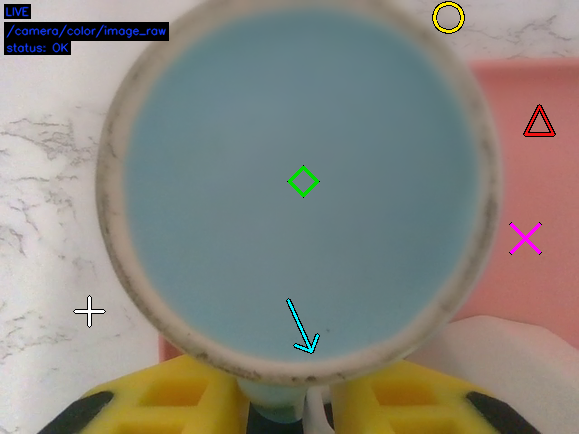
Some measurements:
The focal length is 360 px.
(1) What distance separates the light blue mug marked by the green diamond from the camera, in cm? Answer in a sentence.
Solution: The camera is 5.5 centimeters from the light blue mug marked by the green diamond.
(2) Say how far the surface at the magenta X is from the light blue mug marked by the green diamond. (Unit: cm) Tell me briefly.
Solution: Around 12.9 centimeters, point to point.
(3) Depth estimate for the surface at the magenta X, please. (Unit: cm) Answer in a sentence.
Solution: I'd estimate 14.3 centimeters.
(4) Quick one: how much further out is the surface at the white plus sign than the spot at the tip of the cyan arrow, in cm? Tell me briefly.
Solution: Just about 11.9 centimeters.
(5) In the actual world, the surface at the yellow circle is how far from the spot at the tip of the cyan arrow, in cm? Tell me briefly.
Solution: Looks like 15.0 centimeters.
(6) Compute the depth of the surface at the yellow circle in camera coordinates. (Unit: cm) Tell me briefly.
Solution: Depth: 14.4 centimeters.
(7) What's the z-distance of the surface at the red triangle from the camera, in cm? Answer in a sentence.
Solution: The depth is 13.9 centimeters.
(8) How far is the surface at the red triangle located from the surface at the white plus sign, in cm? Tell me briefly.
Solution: ~21.6 centimeters
